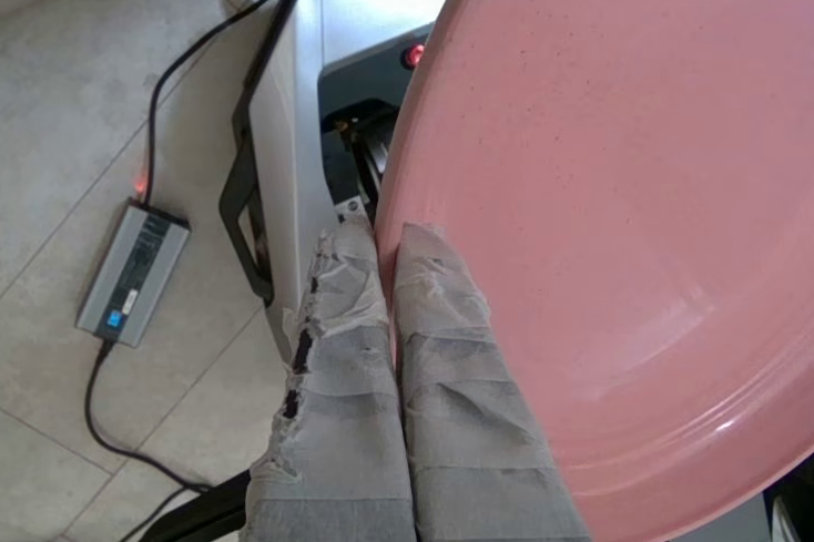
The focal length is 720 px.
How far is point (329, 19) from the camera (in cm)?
86.2
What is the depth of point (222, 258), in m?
1.158
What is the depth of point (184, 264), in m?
1.145
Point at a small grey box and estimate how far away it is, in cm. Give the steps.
Position in the image: (148, 243)
Edge pixels: (104, 340), (161, 212)
Size in pixels = sqrt((161 - 104)**2 + (340 - 212)**2) = 140 px
Physical size ~ 21.7 cm
Depth = focal length * physical size / size in pixels = 720 * 21.7 / 140 = 111.6 cm
